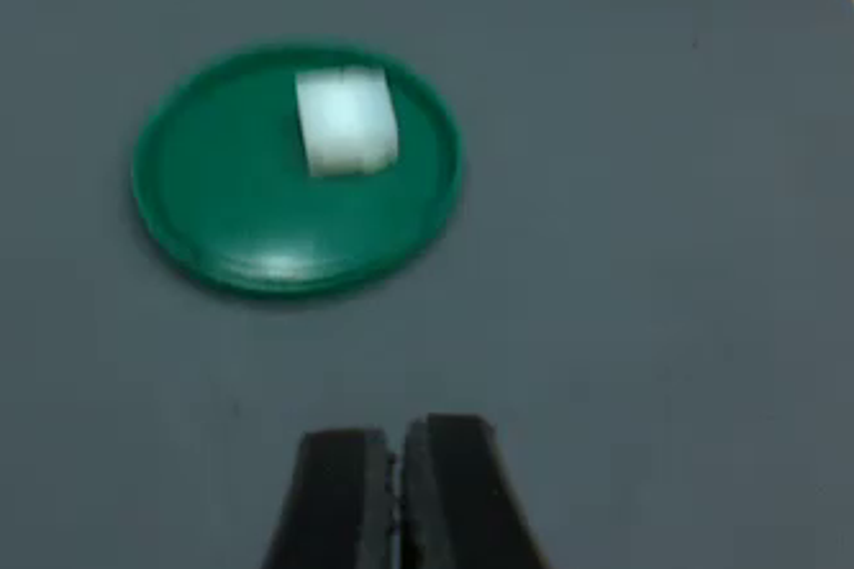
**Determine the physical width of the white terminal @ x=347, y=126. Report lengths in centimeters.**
Somewhere near 2.6 centimeters.

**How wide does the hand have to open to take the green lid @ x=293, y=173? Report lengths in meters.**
Best guess: 0.087 meters.

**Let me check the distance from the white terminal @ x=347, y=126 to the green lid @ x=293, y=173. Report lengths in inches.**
I'd say 0.8 inches.

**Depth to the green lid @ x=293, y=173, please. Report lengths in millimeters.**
It's roughly 415 millimeters from the lens.

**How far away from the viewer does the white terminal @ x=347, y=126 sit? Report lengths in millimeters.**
The white terminal @ x=347, y=126 sits about 422 millimeters away.

